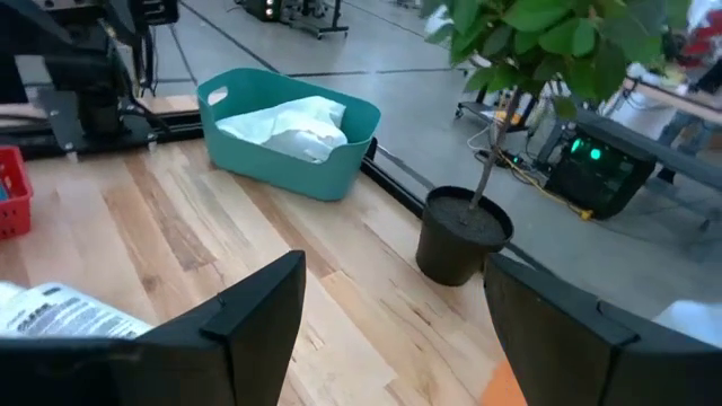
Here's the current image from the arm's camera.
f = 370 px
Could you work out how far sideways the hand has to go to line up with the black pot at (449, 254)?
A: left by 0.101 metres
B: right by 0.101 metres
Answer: B
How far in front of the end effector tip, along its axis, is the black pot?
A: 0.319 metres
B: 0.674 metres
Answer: A
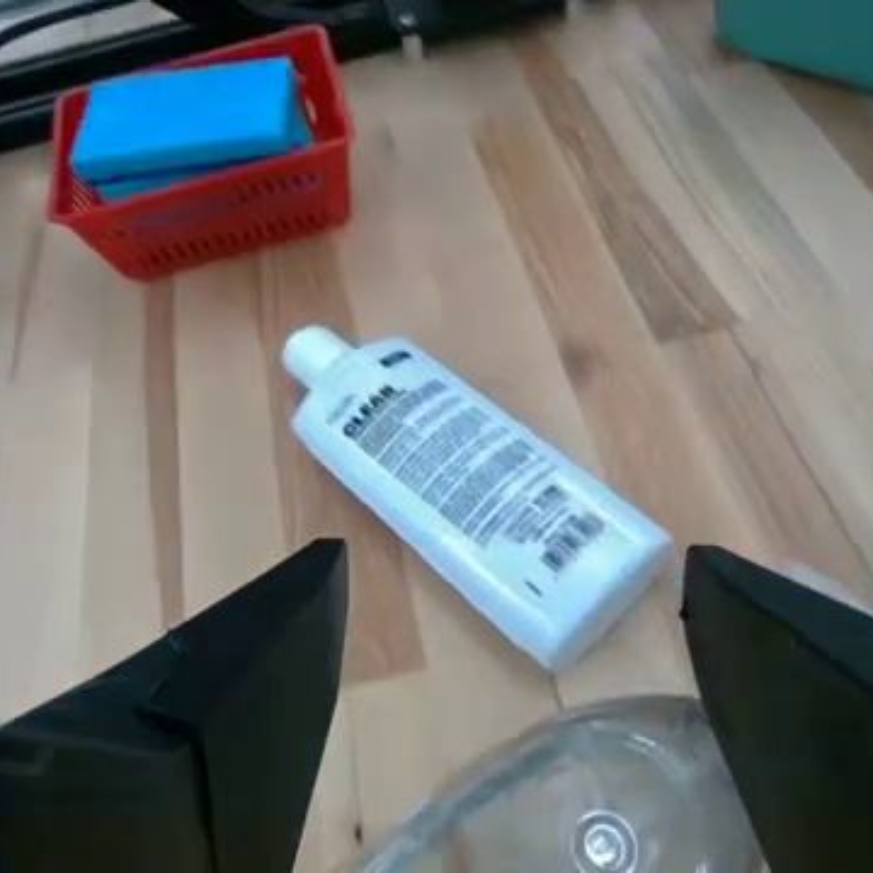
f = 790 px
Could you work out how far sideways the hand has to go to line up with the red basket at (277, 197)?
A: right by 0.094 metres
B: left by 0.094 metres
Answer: B
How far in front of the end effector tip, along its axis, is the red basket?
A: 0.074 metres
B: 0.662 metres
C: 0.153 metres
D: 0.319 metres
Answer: D
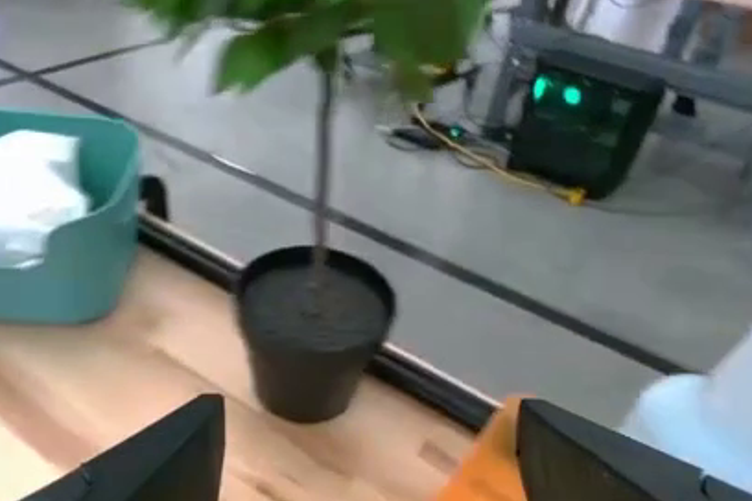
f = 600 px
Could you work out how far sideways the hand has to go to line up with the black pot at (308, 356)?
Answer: Left by 0.016 metres
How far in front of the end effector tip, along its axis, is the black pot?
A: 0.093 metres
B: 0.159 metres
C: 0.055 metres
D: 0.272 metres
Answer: D
